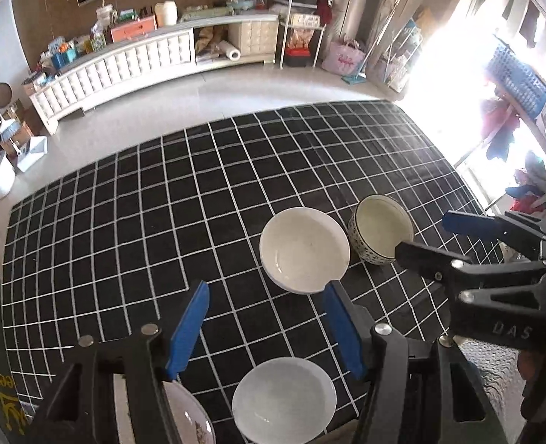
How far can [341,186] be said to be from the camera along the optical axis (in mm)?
401

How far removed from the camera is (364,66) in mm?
1509

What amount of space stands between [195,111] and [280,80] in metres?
0.630

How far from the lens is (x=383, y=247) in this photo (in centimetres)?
31.6

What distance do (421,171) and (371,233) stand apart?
27.5 centimetres

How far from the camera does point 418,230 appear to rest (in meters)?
0.379

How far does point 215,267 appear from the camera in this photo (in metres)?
0.309

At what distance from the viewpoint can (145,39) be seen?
87.4cm

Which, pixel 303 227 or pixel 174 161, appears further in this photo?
pixel 174 161

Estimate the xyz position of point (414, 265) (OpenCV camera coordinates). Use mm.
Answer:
(87, 27, 122)

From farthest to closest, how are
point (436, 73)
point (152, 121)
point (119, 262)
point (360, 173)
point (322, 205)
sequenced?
point (436, 73) > point (152, 121) > point (360, 173) > point (322, 205) > point (119, 262)

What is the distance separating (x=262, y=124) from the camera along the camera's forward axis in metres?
0.455

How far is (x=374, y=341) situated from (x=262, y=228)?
281 mm

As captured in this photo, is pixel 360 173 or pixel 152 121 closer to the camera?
pixel 360 173

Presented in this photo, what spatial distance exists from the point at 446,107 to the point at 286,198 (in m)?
2.055

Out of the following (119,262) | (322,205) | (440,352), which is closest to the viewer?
(440,352)

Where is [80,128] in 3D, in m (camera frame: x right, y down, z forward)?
(-1.205, -0.594, 0.990)

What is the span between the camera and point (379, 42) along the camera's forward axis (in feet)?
4.340

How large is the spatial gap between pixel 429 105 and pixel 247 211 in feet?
7.180

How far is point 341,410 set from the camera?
0.749 feet

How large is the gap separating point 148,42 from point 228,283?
145.1 centimetres

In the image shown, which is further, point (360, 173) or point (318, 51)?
point (318, 51)

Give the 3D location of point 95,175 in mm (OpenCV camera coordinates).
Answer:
(-351, -92, 353)
